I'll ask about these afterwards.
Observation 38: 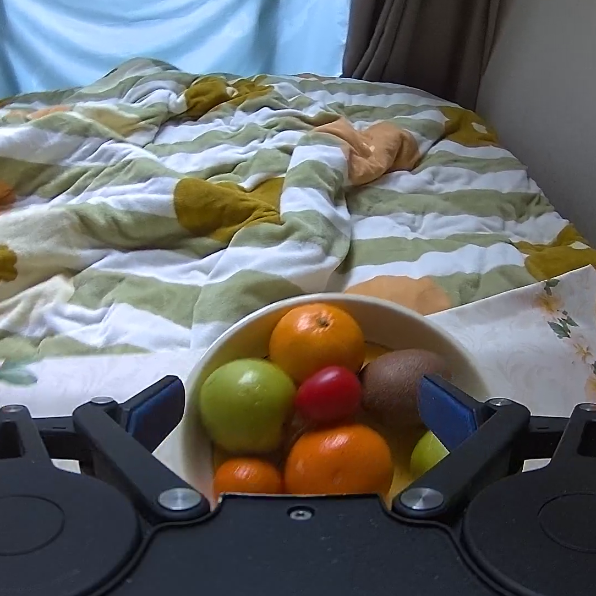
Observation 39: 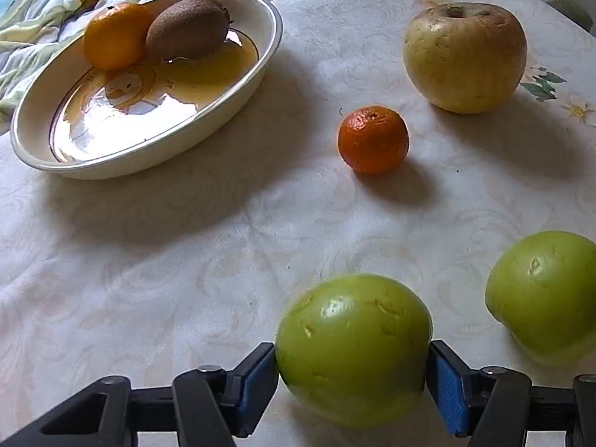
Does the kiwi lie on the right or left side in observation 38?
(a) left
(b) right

b

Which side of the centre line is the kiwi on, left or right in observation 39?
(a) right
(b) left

b

